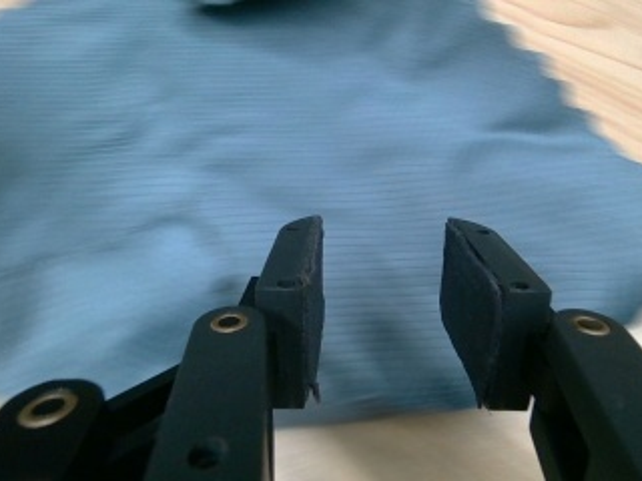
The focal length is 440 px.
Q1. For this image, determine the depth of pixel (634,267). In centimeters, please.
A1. 13.2

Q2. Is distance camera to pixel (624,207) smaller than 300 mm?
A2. Yes

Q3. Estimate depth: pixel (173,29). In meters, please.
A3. 0.191

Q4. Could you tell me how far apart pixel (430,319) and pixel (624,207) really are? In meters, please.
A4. 0.078

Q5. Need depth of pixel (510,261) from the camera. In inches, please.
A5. 3.1

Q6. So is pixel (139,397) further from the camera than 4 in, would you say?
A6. No

